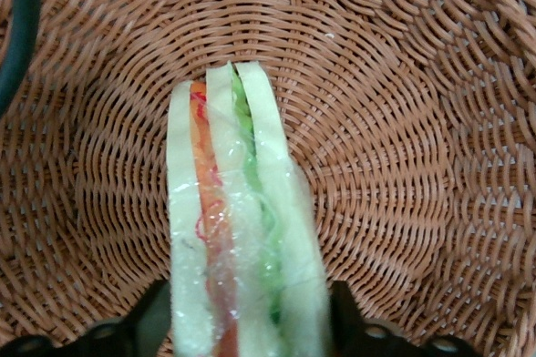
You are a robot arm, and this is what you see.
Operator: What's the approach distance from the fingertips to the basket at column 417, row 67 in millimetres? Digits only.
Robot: 36
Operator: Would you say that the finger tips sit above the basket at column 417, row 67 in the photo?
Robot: no
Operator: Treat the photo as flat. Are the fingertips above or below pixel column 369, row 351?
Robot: above
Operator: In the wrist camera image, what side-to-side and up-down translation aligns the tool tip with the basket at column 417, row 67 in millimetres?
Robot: right 84 and up 106
